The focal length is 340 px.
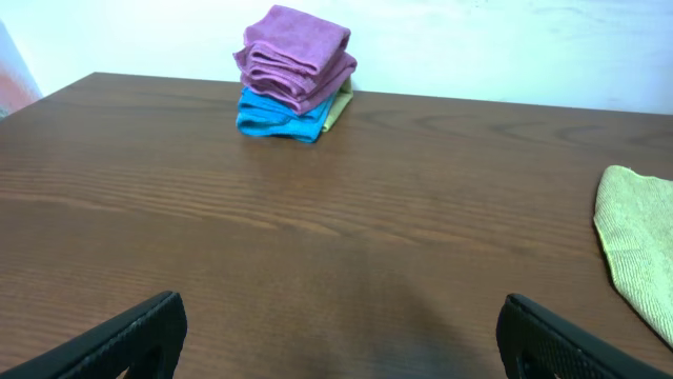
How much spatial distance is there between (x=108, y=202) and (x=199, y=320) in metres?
0.19

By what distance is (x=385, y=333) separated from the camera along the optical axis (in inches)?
10.00

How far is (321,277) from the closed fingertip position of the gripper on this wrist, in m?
0.20

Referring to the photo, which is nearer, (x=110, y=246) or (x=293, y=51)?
(x=110, y=246)

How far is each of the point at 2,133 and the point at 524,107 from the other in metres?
0.78

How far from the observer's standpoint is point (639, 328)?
0.26m

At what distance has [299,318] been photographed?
0.26m

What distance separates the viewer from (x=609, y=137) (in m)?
0.50

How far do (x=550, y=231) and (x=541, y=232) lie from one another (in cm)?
1.1

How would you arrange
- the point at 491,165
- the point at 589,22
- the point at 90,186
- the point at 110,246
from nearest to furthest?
the point at 110,246 → the point at 90,186 → the point at 491,165 → the point at 589,22

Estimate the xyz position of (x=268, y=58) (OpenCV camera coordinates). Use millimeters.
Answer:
(-84, -157, 407)

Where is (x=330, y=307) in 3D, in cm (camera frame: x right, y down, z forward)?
(-0.7, 9.3, 26.9)

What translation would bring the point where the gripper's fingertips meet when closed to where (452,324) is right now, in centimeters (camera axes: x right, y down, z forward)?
(8.8, 6.9, 16.5)

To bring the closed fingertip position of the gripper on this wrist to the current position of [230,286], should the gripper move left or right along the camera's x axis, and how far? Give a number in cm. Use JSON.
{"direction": "left", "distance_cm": 8.9}

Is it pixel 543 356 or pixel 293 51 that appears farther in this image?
pixel 293 51

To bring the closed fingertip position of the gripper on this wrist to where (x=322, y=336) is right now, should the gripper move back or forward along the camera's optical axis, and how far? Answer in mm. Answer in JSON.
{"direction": "forward", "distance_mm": 155}

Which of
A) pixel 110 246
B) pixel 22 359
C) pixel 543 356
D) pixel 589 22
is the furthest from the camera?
pixel 589 22

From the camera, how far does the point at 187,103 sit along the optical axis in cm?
55.0

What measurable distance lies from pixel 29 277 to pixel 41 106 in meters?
0.38

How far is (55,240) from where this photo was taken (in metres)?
0.32

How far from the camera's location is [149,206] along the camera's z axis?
35.5cm

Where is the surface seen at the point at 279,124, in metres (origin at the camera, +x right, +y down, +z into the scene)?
(-0.080, -0.087, 0.455)

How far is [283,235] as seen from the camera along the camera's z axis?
32.8 centimetres

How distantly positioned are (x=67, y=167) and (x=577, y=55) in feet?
2.46

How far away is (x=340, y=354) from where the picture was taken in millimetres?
241

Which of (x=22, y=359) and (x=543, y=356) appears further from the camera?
(x=22, y=359)

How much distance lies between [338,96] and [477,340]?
40.5 cm
